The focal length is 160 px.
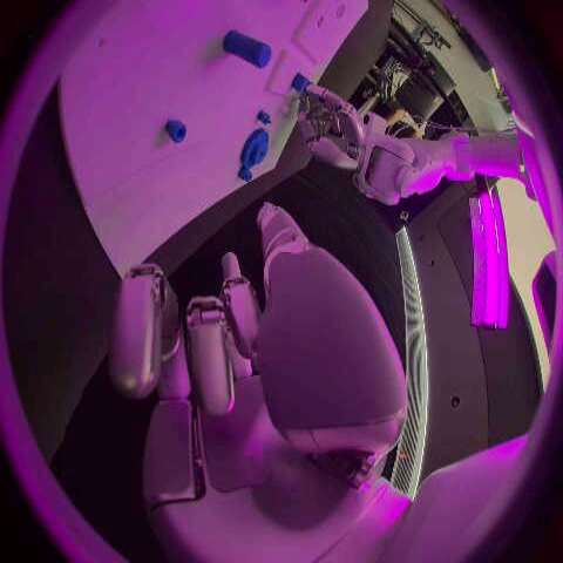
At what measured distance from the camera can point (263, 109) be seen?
175 millimetres

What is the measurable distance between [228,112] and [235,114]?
1.4 centimetres

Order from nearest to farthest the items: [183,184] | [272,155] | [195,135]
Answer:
[195,135], [183,184], [272,155]

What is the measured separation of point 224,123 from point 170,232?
0.133 m

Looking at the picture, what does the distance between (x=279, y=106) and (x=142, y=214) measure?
0.234 meters

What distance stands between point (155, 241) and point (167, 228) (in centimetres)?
2.0

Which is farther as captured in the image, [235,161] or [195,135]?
[235,161]

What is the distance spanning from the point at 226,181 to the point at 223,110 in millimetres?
114

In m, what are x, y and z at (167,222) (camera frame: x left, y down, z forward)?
(0.138, -0.059, 0.167)

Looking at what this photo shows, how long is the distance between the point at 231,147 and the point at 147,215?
130mm

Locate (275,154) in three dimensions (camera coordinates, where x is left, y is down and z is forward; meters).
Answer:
(0.005, -0.238, 0.328)

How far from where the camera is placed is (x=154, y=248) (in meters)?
0.170

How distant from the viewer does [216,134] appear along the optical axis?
0.468 feet

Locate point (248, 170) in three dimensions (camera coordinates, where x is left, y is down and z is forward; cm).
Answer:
(5.0, -15.2, 24.6)

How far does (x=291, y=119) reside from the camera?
0.847 ft

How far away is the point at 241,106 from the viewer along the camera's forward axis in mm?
140

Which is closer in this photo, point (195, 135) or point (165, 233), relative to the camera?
point (195, 135)

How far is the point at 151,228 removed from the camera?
0.481ft

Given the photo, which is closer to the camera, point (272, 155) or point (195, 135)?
point (195, 135)

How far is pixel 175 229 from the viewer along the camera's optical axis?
0.191 m

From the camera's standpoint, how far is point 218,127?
0.138 metres

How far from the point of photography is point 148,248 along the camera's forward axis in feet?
0.522

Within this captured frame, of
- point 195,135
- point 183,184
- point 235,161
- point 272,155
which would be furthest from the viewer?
point 272,155
